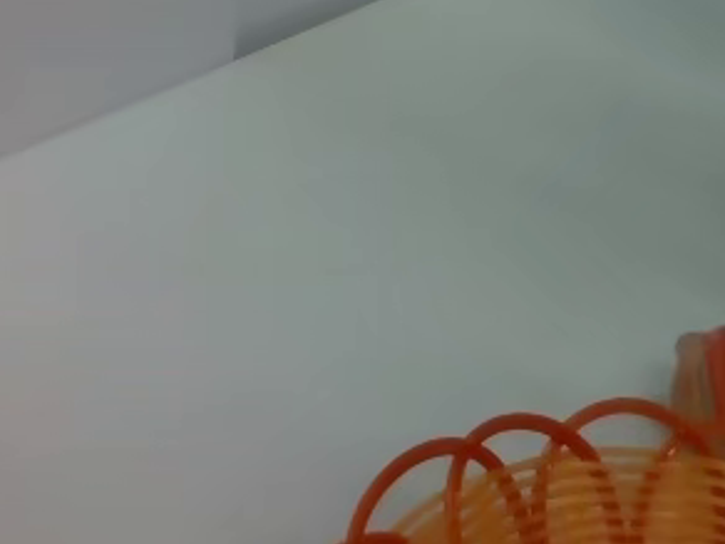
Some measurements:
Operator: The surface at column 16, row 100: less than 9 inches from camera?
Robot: No.
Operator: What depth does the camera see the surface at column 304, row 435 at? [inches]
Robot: I'd say 16.0 inches.
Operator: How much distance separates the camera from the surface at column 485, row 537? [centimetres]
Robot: About 32.7 centimetres.
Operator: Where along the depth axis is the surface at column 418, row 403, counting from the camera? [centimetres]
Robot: About 42.3 centimetres.
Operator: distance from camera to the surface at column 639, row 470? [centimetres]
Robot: About 34.5 centimetres from the camera.
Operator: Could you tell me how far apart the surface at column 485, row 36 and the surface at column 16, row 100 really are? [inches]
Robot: 8.6 inches
